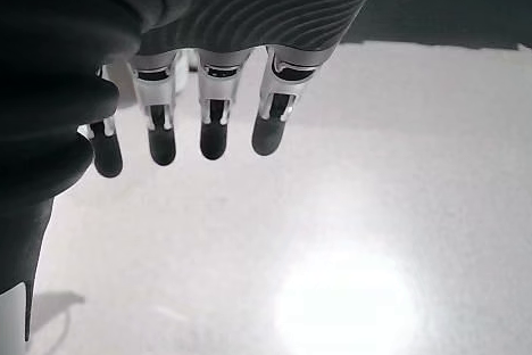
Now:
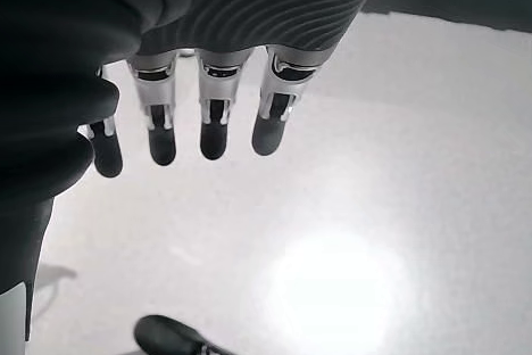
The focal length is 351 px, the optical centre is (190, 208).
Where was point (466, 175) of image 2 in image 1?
[460, 195]
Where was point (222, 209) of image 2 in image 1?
[215, 246]
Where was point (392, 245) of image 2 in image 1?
[393, 272]
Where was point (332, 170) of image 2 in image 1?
[324, 198]
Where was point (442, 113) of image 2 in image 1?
[429, 134]
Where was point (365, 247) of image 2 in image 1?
[365, 276]
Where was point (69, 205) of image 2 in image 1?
[61, 252]
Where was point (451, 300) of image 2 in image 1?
[459, 326]
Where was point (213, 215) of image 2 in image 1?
[207, 253]
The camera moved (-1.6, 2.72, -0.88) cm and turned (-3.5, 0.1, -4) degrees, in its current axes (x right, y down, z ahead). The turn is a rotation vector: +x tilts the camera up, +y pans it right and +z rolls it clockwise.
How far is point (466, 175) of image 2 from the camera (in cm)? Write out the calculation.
Same point in image 1: (460, 195)
Lens distortion: small
Corrected for the turn = (460, 195) rotated by (3.5, -0.1, 4) degrees = (461, 192)
Shift in y = 192 - 175 = 17 px
Pixels from centre = 192 - 208 = -16 px
Depth = (focal length * move down - pixels from centre * move ahead) / shift = (351 * 2.72 - (-16) * (-0.88)) / 17 = (954.72 - 14.08) / 17 = 940.64 / 17 = 55.3 cm
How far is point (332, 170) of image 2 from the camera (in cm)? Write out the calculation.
Same point in image 1: (324, 198)
Lens distortion: small
Corrected for the turn = (324, 198) rotated by (3.5, -0.1, 4) degrees = (325, 186)
Shift in y = 186 - 170 = 16 px
Pixels from centre = 186 - 208 = -22 px
Depth = (focal length * move down - pixels from centre * move ahead) / shift = (351 * 2.72 - (-22) * (-0.88)) / 16 = (954.72 - 19.36) / 16 = 935.36 / 16 = 58.5 cm
